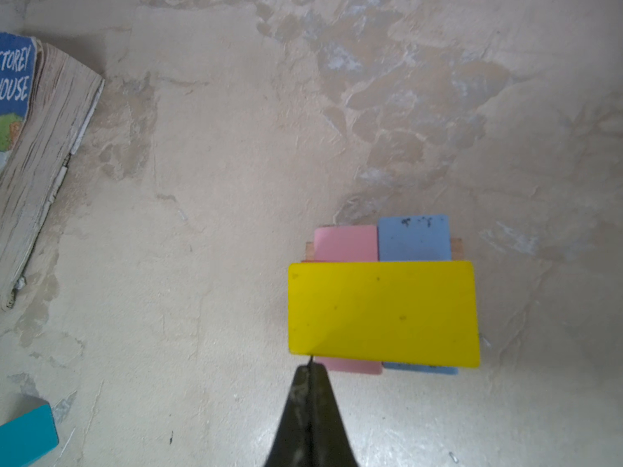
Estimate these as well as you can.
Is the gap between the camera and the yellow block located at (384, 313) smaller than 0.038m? No.
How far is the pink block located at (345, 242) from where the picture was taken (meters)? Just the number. 0.127
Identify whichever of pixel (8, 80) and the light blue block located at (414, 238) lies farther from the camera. pixel (8, 80)
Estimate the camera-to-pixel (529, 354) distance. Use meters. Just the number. 0.129
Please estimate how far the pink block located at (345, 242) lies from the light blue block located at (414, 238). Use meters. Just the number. 0.030
